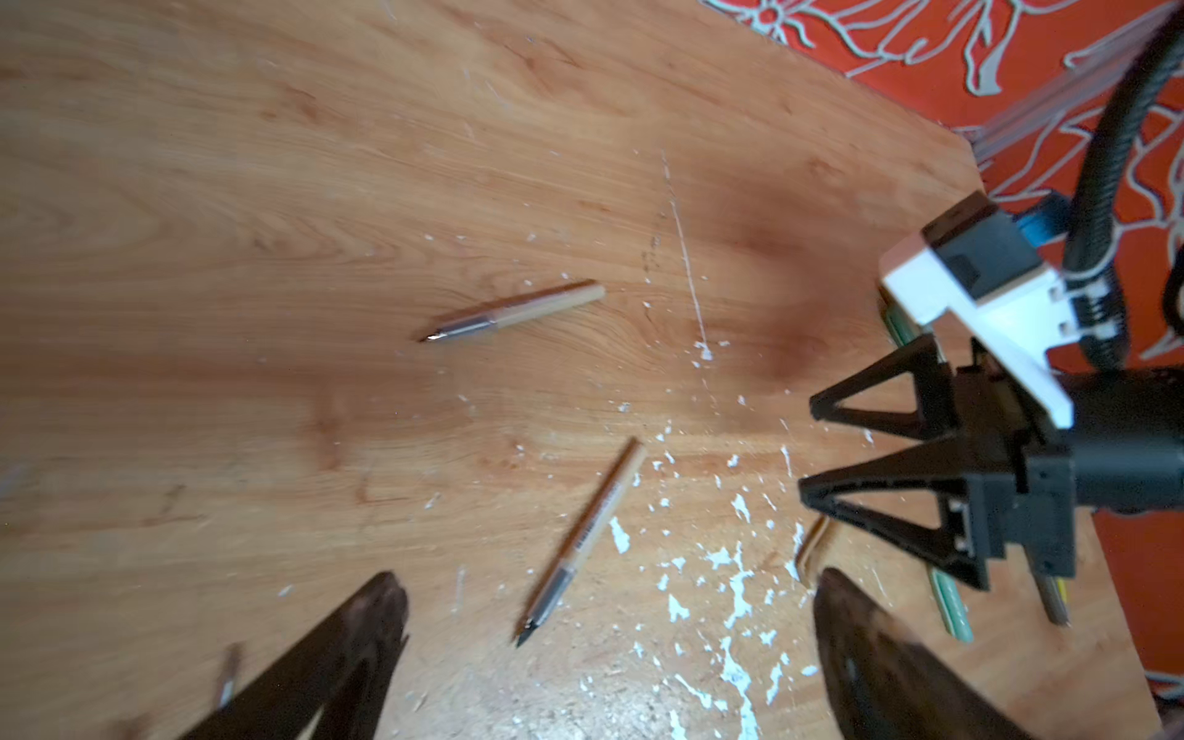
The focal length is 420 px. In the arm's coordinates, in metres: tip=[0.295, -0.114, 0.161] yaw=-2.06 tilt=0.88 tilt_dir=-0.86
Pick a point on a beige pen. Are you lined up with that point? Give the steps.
Beige pen: at (586, 533)
Going straight down, the gripper lands at: (485, 547)
Gap right in the image ≈ 0.054 m
Gap up in the image ≈ 0.006 m
Image right, in the arm's axes = (cos(yaw), sin(yaw)) = (cos(-2.06), sin(-2.06)) = (-0.470, -0.883)
Image up, in the arm's axes = (-sin(yaw), cos(yaw)) = (0.883, -0.470)
Move = gap right × image right + gap up × image up = 0.054 × (-0.470, -0.883) + 0.006 × (0.883, -0.470) = (-0.020, -0.051) m
Goal = tip + move = (0.295, -0.114) + (-0.020, -0.051) = (0.275, -0.165) m
Distance to move = √((-0.020)² + (-0.051)²) = 0.055 m
Lined up (within 0.02 m)? 0.055 ≥ 0.02, so no
